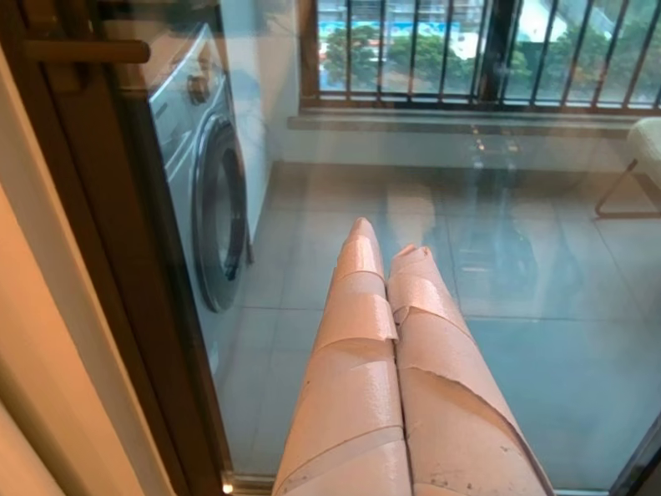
The estimated width of the washing machine is 102 mm.
The camera's distance to the washing machine comes out to 651 mm.
